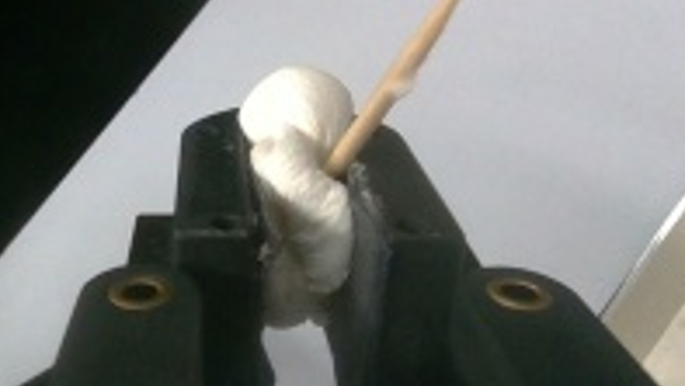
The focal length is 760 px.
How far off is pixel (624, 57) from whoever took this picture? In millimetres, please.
around 279mm
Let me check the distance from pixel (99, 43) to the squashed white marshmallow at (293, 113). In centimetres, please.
around 81.8cm
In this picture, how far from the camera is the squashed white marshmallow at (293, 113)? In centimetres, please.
around 10.4cm
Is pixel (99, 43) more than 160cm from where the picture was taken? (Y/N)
N
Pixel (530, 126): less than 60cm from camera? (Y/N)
Y
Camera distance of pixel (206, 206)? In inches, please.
around 3.2in
